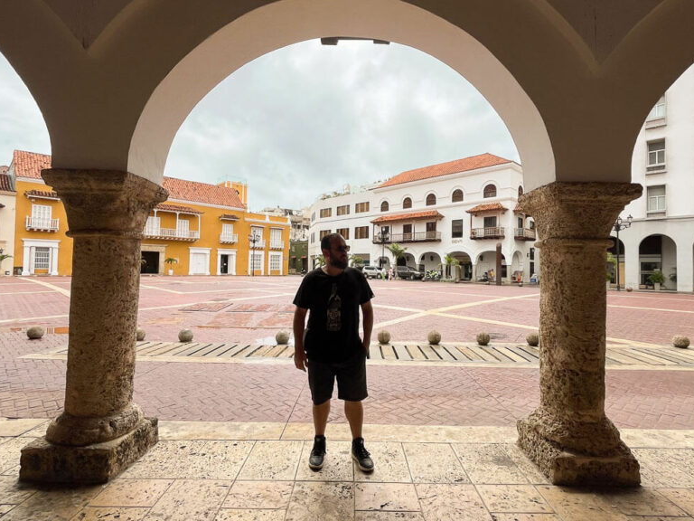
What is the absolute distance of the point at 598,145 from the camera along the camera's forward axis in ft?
8.73

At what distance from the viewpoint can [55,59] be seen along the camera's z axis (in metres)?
2.66

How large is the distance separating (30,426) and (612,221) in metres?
5.28

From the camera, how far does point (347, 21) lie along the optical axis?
309cm

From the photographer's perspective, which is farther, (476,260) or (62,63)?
(476,260)

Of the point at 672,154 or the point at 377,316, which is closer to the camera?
the point at 377,316

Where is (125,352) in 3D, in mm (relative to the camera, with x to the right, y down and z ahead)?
(-1695, 704, 2716)

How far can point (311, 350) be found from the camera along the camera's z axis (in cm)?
266

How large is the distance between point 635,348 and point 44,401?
30.3 feet

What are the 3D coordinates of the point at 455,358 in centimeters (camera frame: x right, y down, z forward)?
(183, 165, 588)

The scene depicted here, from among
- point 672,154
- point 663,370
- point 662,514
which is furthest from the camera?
point 672,154

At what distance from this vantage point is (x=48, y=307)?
11.4 meters

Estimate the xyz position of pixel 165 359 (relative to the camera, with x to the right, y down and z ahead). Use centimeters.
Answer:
(-287, 157, 562)

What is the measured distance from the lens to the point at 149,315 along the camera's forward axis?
1018cm

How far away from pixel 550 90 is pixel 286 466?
3.44 meters

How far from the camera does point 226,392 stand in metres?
4.32

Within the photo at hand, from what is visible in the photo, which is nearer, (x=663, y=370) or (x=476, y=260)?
(x=663, y=370)

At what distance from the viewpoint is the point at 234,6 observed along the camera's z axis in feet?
8.74

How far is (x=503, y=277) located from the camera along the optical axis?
3212 centimetres

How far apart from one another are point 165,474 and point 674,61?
480 cm

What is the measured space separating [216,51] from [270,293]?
1511 centimetres

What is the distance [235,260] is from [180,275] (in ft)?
20.5

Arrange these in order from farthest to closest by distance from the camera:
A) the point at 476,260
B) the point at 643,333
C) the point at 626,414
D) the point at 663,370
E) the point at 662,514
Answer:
the point at 476,260 → the point at 643,333 → the point at 663,370 → the point at 626,414 → the point at 662,514
